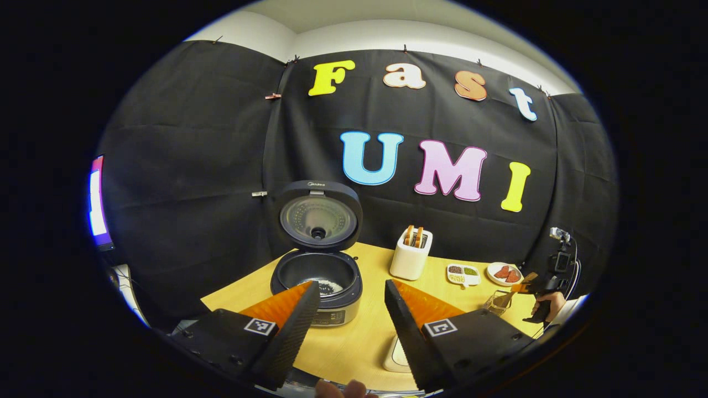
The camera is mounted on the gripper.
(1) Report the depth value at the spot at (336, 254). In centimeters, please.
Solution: roughly 51.4 cm
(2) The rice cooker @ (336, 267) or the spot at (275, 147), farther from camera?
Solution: the spot at (275, 147)
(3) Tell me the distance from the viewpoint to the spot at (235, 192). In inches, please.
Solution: roughly 33.8 in
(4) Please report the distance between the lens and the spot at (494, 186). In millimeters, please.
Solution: roughly 729 mm
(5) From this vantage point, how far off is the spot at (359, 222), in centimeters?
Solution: roughly 46.0 cm
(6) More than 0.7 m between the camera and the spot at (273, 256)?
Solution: yes
